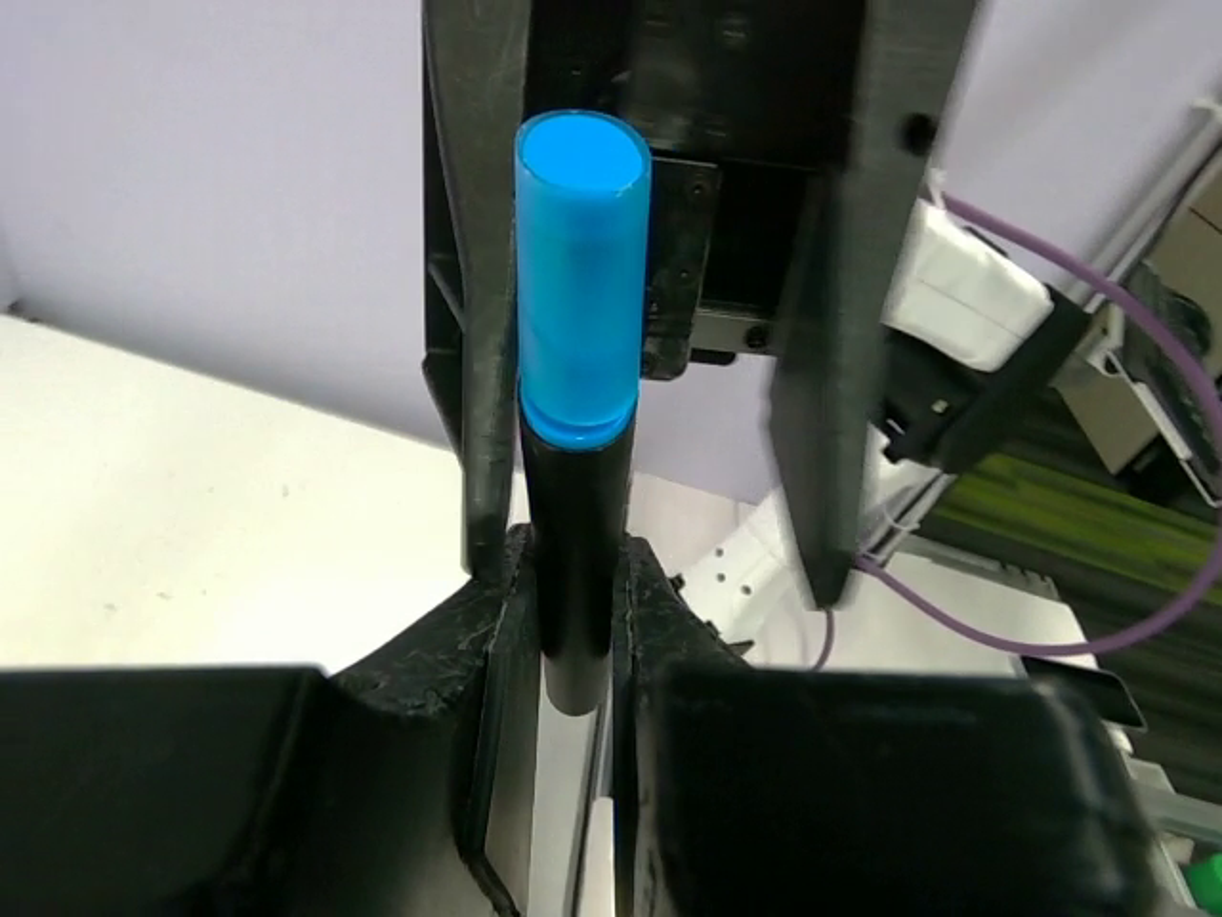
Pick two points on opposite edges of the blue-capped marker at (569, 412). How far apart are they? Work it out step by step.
Physical size: about 1.5 cm
Edge pixels: (522, 412), (634, 412)
Size in pixels = 634 - 522 = 112 px
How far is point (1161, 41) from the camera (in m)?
0.545
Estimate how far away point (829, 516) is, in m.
0.119
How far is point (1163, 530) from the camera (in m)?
2.857
